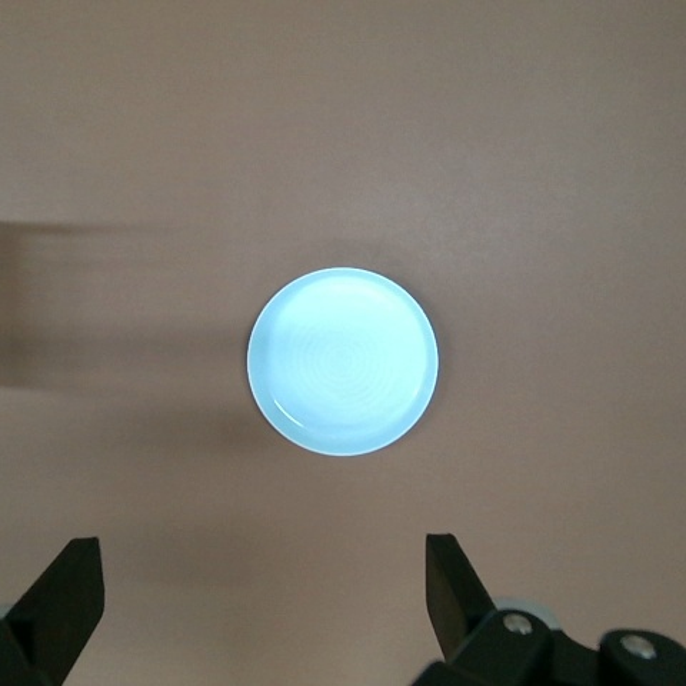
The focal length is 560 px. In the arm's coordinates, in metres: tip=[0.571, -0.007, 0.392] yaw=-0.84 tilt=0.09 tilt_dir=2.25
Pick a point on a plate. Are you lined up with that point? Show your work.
Plate: at (343, 343)
Where the gripper would land: (322, 361)
Gap right in the image ≈ 0.020 m
Gap up in the image ≈ 0.017 m
Image right, in the arm's axes = (cos(yaw), sin(yaw)) = (cos(-0.84), sin(-0.84)) = (0.667, -0.745)
Image up, in the arm's axes = (-sin(yaw), cos(yaw)) = (0.745, 0.667)
Move = gap right × image right + gap up × image up = 0.020 × (0.667, -0.745) + 0.017 × (0.745, 0.667) = (0.026, -0.004) m
New position = tip + move = (0.571, -0.007) + (0.026, -0.004) = (0.597, -0.011) m
Length of the move = √(0.026² + (-0.004)²) = 0.026 m
Lined up (within 0.02 m)? 0.026 ≥ 0.02, so no
